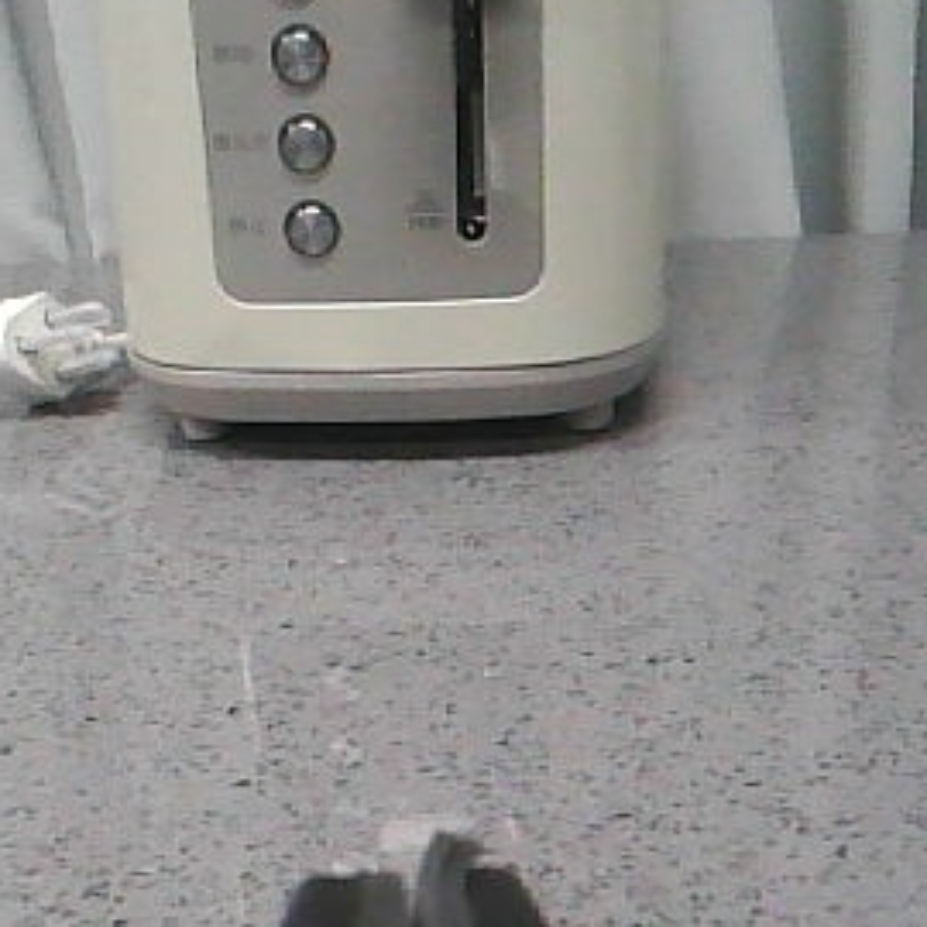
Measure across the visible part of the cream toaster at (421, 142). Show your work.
True size ≈ 14.0 cm
Opposite edges: (111, 142), (664, 142)
Size in pixels = 664 - 111 = 553 px
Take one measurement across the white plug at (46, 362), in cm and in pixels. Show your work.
True size ≈ 3.4 cm
Opposite edges: (35, 293), (54, 408)
Size in pixels = √((54 - 35)² + (408 - 293)²) = 117 px
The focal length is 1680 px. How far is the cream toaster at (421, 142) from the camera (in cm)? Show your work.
Distance = focal length · true size / size in pixels = 1680 · 14.0 / 553 = 42.5 cm
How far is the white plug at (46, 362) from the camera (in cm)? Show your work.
Distance = focal length · true size / size in pixels = 1680 · 3.4 / 117 = 48.8 cm
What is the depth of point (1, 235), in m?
0.69
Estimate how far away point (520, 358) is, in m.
0.43
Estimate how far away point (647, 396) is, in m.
0.49
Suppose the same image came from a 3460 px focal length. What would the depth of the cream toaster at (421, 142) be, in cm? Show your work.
Distance = focal length · true size / size in pixels = 3460 · 14.0 / 553 = 87.6 cm
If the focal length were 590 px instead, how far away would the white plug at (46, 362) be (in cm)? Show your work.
Distance = focal length · true size / size in pixels = 590 · 3.4 / 117 = 17.1 cm
